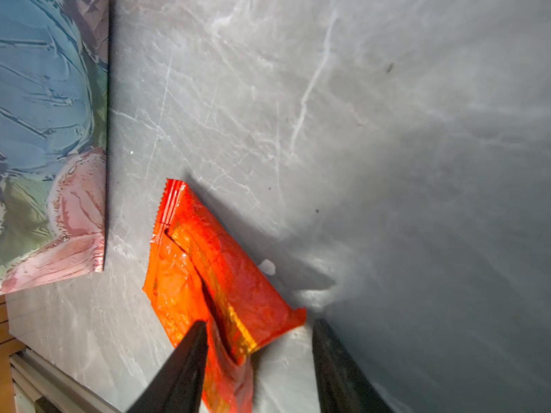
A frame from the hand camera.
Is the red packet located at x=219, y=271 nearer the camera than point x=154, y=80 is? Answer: yes
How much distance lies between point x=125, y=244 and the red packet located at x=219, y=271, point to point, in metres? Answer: 0.122 metres
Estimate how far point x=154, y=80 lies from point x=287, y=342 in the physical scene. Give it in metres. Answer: 0.161 metres
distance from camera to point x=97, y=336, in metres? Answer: 0.214 metres
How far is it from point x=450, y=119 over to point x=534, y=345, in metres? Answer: 0.063 metres
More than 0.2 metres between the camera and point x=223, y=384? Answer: no
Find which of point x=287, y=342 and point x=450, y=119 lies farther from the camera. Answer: point x=287, y=342
